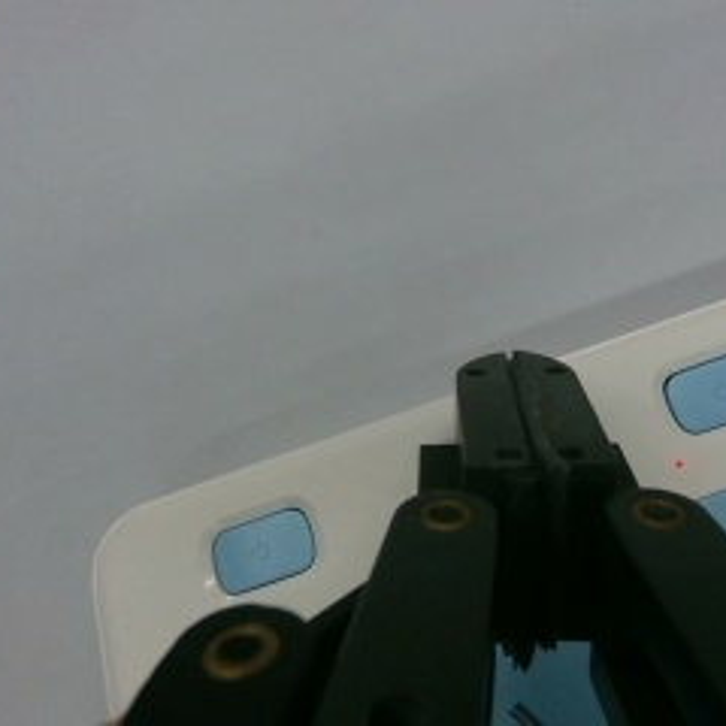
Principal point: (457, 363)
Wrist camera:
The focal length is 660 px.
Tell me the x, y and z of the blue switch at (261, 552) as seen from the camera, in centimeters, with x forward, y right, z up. (11.4, -3.4, -3.3)
